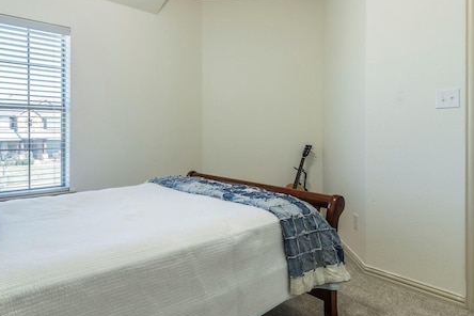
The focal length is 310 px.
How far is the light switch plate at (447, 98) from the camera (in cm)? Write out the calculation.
Opposite edges: (435, 98), (460, 98)
Physical size ≈ 16.0 cm
Apparent size = 460 - 435 = 25 px
Depth = focal length * physical size / apparent size = 310 * 16.0 / 25 = 198.4 cm
